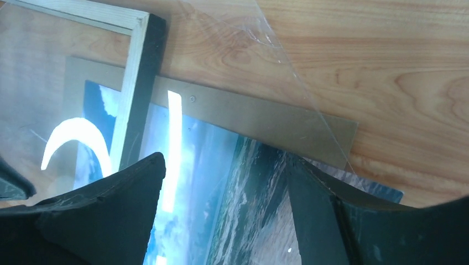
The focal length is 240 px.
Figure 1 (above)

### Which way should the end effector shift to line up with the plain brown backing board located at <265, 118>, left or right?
right

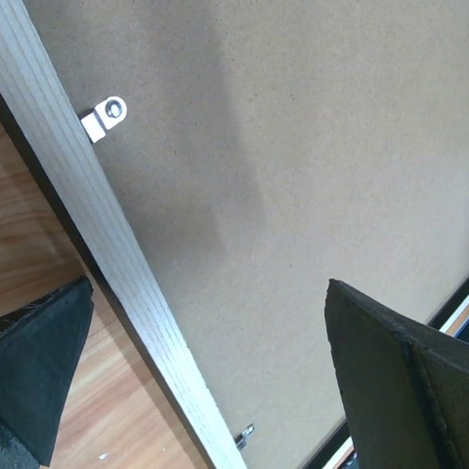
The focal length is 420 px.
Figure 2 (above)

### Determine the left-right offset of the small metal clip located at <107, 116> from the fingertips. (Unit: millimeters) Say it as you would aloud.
thirty millimetres to the left

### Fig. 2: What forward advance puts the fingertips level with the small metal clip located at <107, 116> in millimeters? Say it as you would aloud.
thirty-two millimetres

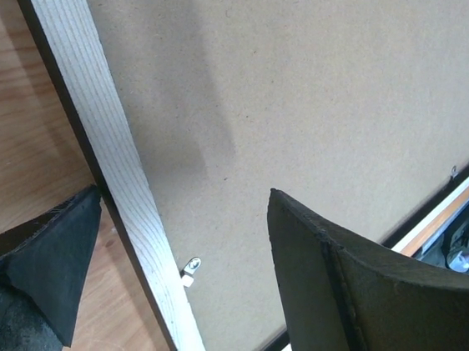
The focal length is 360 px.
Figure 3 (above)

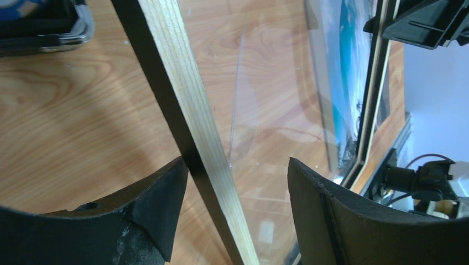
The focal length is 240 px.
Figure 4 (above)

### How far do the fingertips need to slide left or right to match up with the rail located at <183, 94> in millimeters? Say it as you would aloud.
twenty-two millimetres to the left

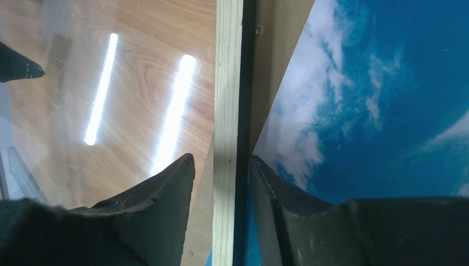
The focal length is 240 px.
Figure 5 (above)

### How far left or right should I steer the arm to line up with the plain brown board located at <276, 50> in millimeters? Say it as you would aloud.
thirty-one millimetres to the right

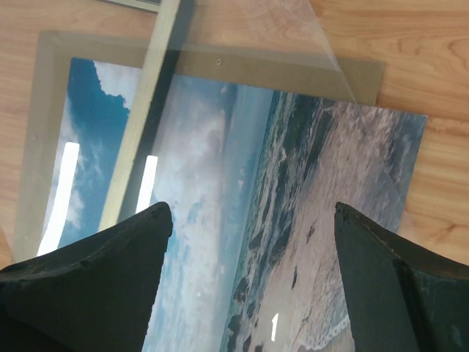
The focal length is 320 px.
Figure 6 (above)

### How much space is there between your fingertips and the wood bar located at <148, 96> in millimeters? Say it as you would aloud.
one hundred sixty-eight millimetres

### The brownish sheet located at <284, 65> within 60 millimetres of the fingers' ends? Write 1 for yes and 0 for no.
0

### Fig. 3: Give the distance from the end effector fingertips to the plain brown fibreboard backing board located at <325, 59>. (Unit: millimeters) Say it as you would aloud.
one hundred twelve millimetres

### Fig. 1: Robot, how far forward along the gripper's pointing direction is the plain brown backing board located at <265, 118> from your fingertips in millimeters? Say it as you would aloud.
thirty-five millimetres

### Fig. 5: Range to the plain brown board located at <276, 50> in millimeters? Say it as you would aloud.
one hundred thirty-one millimetres

